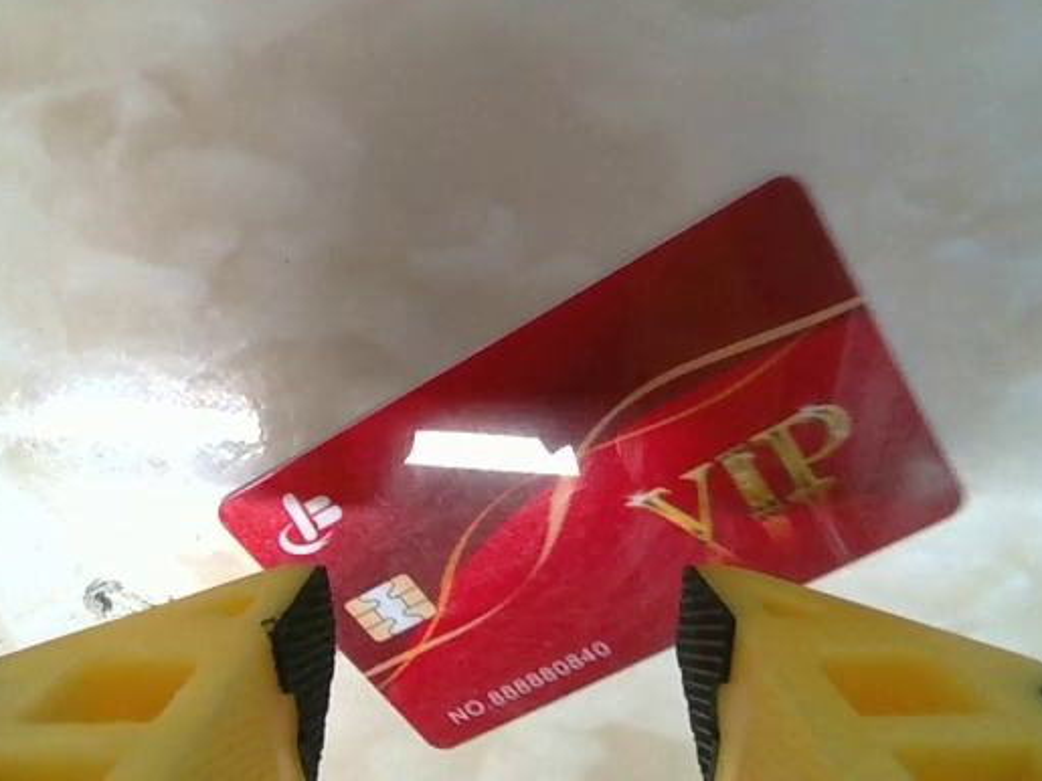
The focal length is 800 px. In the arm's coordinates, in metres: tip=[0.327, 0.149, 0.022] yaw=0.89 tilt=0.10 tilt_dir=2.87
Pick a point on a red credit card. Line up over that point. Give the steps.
Red credit card: at (709, 407)
Going straight down, the gripper lands at: (512, 528)
Error right in the image ≈ 0.025 m
Error up in the image ≈ 0.019 m
Image right, in the arm's axes = (cos(yaw), sin(yaw)) = (cos(0.89), sin(0.89)) = (0.629, 0.777)
Image up, in the arm's axes = (-sin(yaw), cos(yaw)) = (-0.777, 0.629)
Move = error right × image right + error up × image up = 0.025 × (0.629, 0.777) + 0.019 × (-0.777, 0.629) = (0.001, 0.031) m
Target = tip + move = (0.327, 0.149) + (0.001, 0.031) = (0.328, 0.180) m
Length of the move = √(0.001² + 0.031²) = 0.031 m
Lined up to begin with (within 0.02 m)? 0.031 ≥ 0.02, so no
